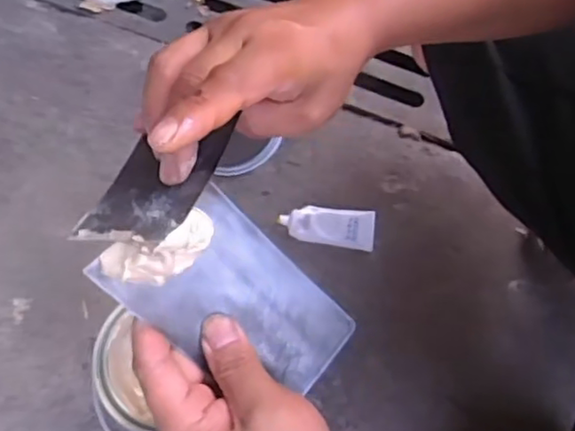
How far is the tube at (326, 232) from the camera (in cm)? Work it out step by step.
Edge pixels: (278, 222), (374, 231)
Actual size ~ 12.7 cm
Size in the image = sqrt((374 - 278)**2 + (231 - 222)**2) = 96 px
Focal length ~ 640 px
Depth = focal length * actual size / size in the image = 640 * 12.7 / 96 = 84.7 cm
